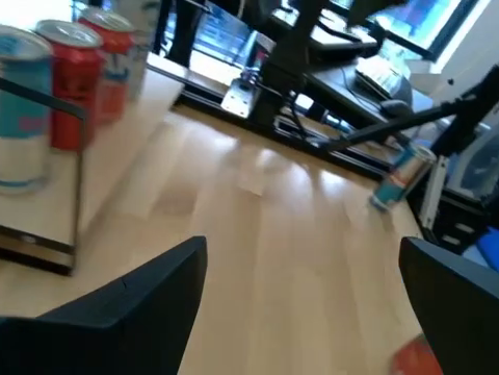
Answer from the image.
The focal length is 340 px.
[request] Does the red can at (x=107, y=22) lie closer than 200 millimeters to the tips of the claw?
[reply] nope
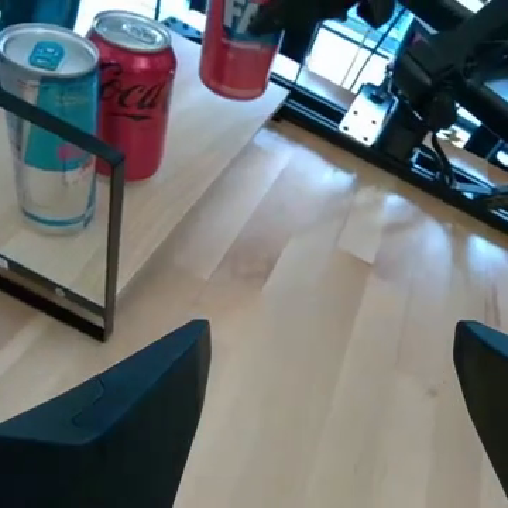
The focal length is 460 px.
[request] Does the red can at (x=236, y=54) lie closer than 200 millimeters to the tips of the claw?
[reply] nope
